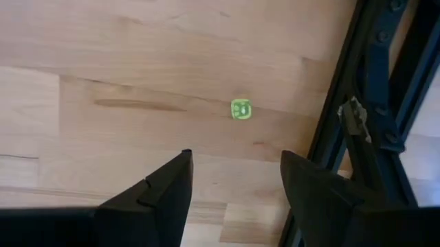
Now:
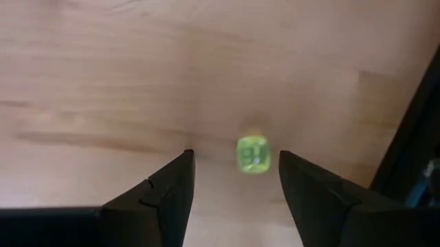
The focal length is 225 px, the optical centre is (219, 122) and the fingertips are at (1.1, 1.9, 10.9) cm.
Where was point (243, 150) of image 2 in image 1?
[234, 107]
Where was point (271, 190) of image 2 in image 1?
[253, 134]
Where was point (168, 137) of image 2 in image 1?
[189, 101]
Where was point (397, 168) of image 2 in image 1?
[329, 117]
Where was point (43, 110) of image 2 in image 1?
[112, 84]
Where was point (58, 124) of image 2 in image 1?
[121, 94]
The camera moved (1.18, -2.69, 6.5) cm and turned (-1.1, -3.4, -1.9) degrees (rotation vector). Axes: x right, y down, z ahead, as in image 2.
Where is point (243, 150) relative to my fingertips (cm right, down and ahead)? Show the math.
Same point in image 1: (234, 107)
Lens distortion: small
Without the rotation = (234, 107) rotated by (1.1, 3.4, 1.9) degrees = (248, 103)
Disparity in y = 103 - 150 = -47 px
Pixels from centre = 103 - 122 = -19 px
Depth = (focal length · move down - pixels from centre · move ahead) / disparity = (225 · (-2.69) - (-19) · 6.5) / (-47) = (-605.25 - (-123.5)) / (-47) = -481.75 / (-47) = 10.2 cm
Right of the camera = (x - centre x) · depth / focal length = (243 - 219) · 10.2 / 225 = 1.1 cm
Down from the camera = (y - centre y) · depth / focal length = (150 - 122) · 10.2 / 225 = 1.3 cm
From the fingertips = (right, down, depth) - fingertips = (1.1, 1.3, 10.2) - (1.1, 1.9, 10.9) = (0.0, -0.6, -0.7) cm
Between the fingers? yes
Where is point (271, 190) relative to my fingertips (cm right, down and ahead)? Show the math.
Same point in image 1: (253, 134)
Lens distortion: small
Without the rotation = (253, 134) rotated by (1.1, 3.4, 1.9) degrees = (266, 131)
Disparity in y = 131 - 190 = -59 px
Pixels from centre = 131 - 122 = 9 px
Depth = (focal length · move down - pixels from centre · move ahead) / disparity = (225 · (-2.69) - 9 · 6.5) / (-59) = (-605.25 - 58.5) / (-59) = -663.75 / (-59) = 11.2 cm
Right of the camera = (x - centre x) · depth / focal length = (271 - 219) · 11.2 / 225 = 2.6 cm
Down from the camera = (y - centre y) · depth / focal length = (190 - 122) · 11.2 / 225 = 3.4 cm
From the fingertips = (right, down, depth) - fingertips = (2.6, 3.4, 11.2) - (1.1, 1.9, 10.9) = (1.5, 1.5, 0.3) cm
Between the fingers? maybe
